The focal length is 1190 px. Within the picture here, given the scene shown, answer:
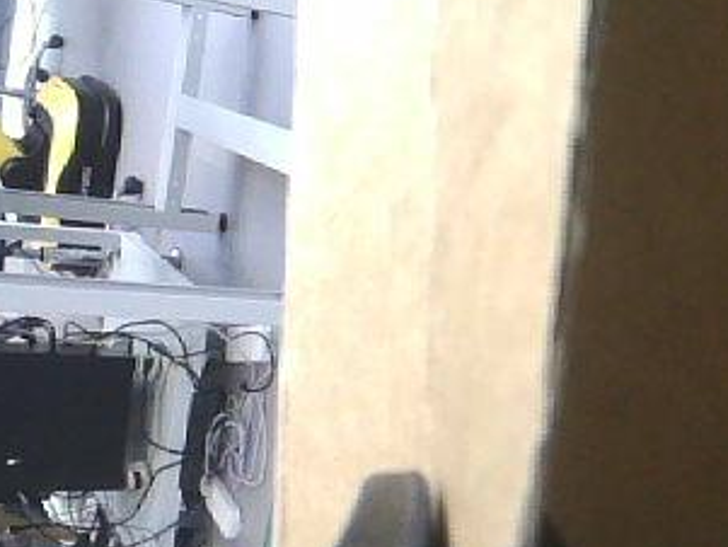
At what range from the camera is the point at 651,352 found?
0.316 feet

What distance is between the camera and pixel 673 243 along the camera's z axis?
0.316 feet

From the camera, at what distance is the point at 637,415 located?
9.6 cm

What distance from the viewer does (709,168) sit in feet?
0.317

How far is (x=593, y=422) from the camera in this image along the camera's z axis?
0.096 m

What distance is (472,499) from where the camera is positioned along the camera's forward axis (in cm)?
9.8

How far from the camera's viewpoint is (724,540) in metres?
0.098
